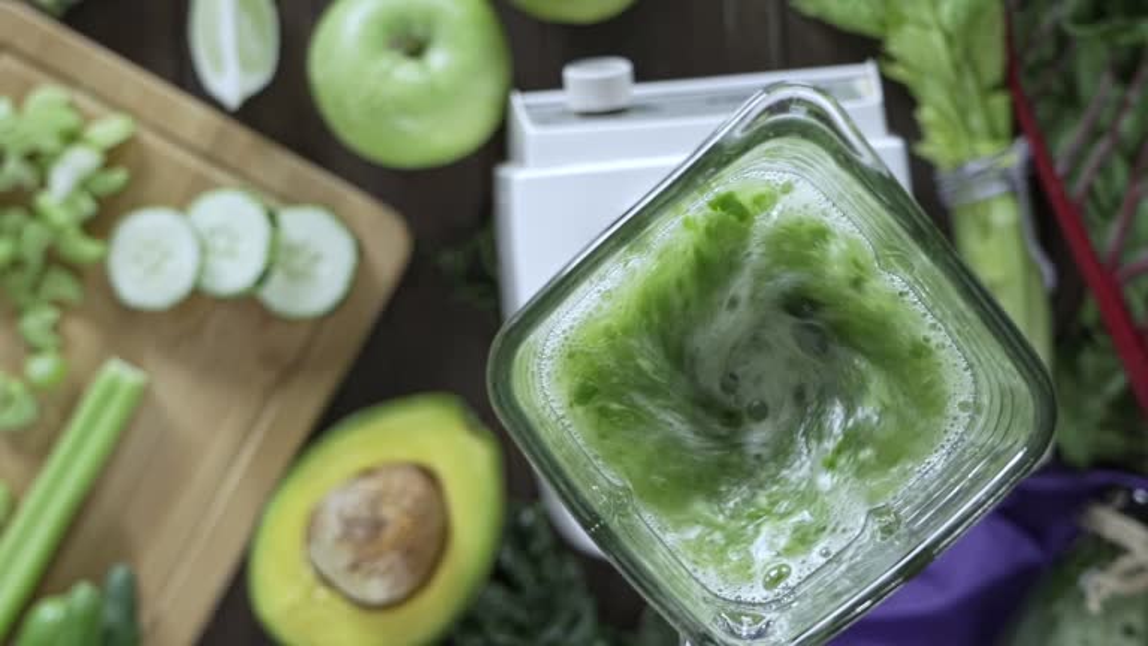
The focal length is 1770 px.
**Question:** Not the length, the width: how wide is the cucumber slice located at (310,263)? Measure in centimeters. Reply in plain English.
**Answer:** Somewhere near 3.9 centimetres.

